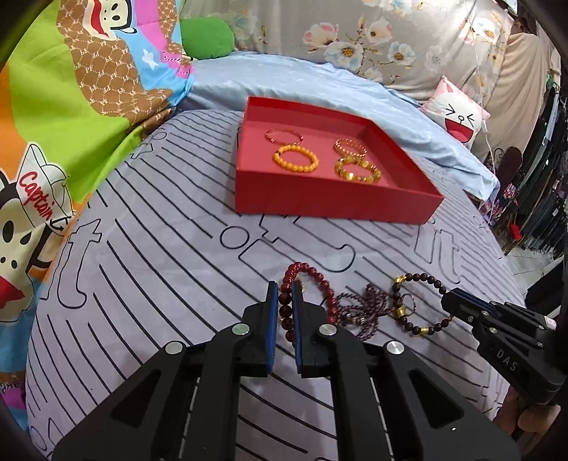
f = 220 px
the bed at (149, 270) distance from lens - 15 cm
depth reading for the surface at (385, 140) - 33 cm
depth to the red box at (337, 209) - 21 cm
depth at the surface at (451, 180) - 41 cm
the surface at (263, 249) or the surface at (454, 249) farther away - the surface at (454, 249)
